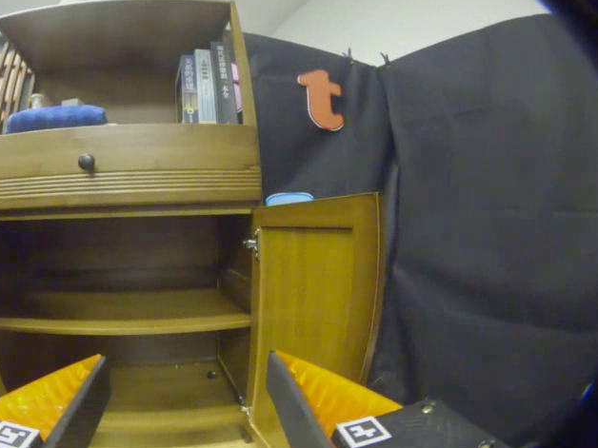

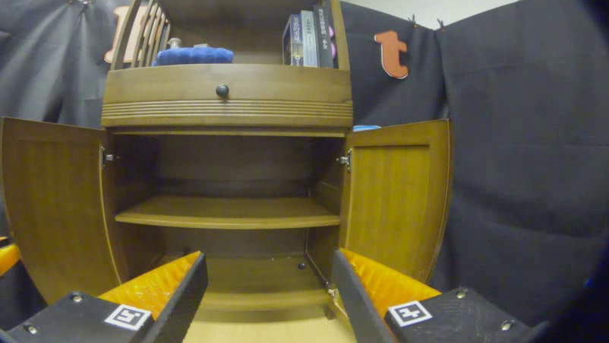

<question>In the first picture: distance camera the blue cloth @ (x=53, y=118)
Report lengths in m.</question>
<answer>0.348 m</answer>
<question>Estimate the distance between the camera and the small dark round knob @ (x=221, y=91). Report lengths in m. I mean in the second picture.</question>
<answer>0.416 m</answer>
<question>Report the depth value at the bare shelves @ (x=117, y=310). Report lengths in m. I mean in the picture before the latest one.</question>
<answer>0.507 m</answer>
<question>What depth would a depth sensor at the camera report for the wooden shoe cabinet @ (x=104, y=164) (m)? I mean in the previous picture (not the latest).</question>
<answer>0.371 m</answer>
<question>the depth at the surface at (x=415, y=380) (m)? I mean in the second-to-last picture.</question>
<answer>1.020 m</answer>
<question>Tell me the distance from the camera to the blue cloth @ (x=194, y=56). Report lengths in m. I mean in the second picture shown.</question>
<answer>0.425 m</answer>
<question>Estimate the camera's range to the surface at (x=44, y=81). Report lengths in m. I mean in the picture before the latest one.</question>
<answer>0.585 m</answer>
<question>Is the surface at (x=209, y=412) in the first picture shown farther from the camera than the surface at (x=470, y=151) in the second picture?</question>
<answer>no</answer>
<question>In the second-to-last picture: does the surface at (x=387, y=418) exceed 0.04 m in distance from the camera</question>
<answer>yes</answer>
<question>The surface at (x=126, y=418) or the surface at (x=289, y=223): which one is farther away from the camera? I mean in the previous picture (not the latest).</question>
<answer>the surface at (x=126, y=418)</answer>
